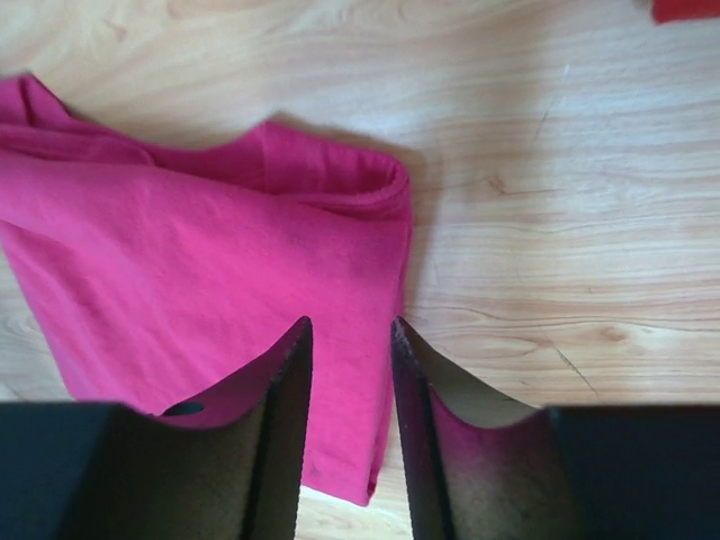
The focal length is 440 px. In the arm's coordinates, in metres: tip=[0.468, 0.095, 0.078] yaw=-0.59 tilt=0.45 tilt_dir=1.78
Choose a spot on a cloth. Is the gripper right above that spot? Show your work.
Cloth: at (163, 263)
Where the gripper would land: (378, 278)
Gap right in the image ≈ -0.100 m
Gap up in the image ≈ -0.007 m (measured parallel to the ground, though from here the point appears above the landing spot)
Image right, in the arm's axes = (cos(yaw), sin(yaw)) = (cos(-0.59), sin(-0.59)) = (0.831, -0.556)
Image up, in the arm's axes = (-sin(yaw), cos(yaw)) = (0.556, 0.831)
Move = gap right × image right + gap up × image up = -0.100 × (0.831, -0.556) + (-0.007) × (0.556, 0.831) = (-0.087, 0.050) m
Goal = tip + move = (0.468, 0.095) + (-0.087, 0.050) = (0.381, 0.145) m
Distance to move = √((-0.087)² + 0.050²) = 0.100 m
Lined up (within 0.02 m)? 0.100 ≥ 0.02, so no
